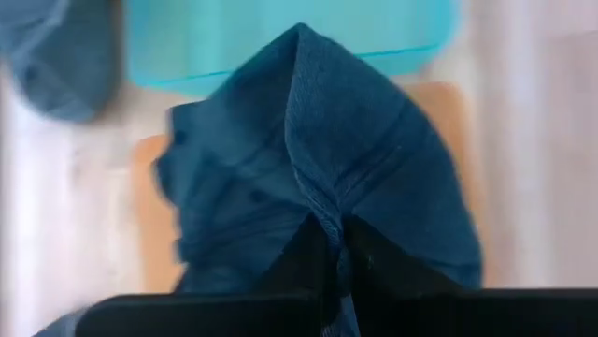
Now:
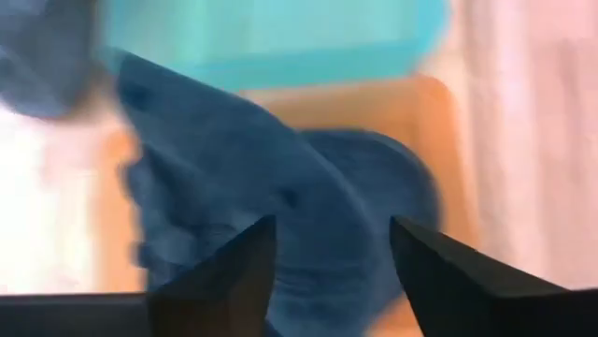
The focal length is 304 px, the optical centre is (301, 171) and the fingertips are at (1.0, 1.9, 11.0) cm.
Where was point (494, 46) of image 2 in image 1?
[503, 43]
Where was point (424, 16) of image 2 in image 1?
[435, 17]
